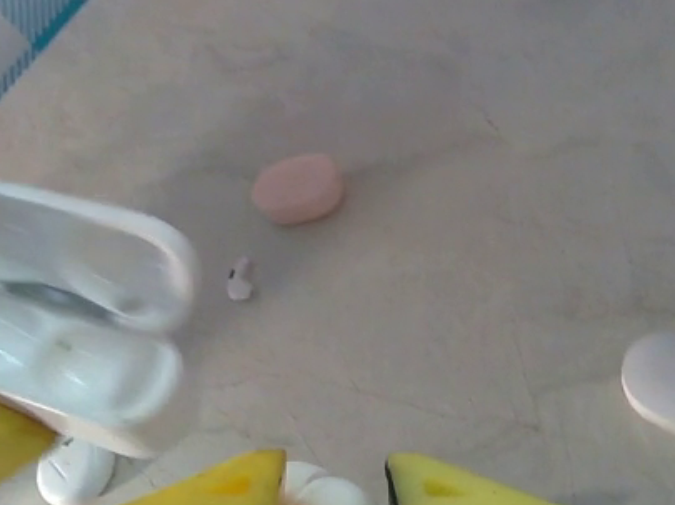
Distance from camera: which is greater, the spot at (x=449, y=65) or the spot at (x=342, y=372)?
The spot at (x=449, y=65)
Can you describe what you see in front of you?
I see a pale, greyish surface with a pink bar-like object and a small white earbud on it. An open white case is at the left, and parts of other white objects show near the bottom and right edges. The yellow tips of my gripper are at the bottom, and a bit of blue-and-white patterned material is in the top left corner.
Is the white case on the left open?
Yes, the white case is open.
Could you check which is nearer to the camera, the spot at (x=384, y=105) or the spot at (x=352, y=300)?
The spot at (x=352, y=300)
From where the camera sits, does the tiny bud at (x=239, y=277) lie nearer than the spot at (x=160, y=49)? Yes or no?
Yes
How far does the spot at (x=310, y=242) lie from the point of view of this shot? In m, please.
0.430 m
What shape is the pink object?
It is a rounded oval.
